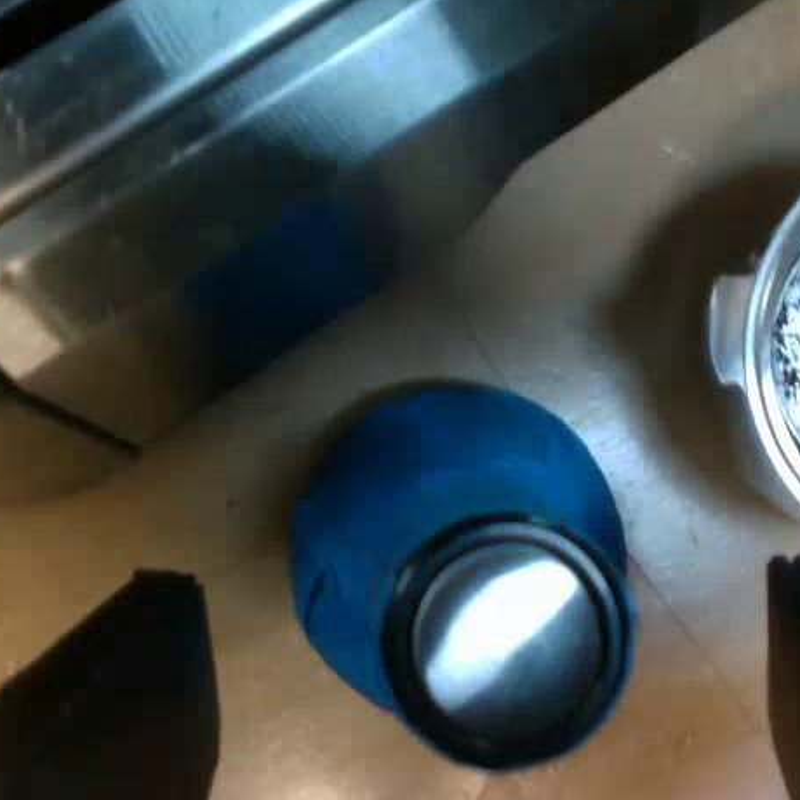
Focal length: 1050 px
What gripper opening do I need for the shiny metal cap at pixel (505,647)? [centimetres] A rough figure will do. Return JSON.
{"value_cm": 2}
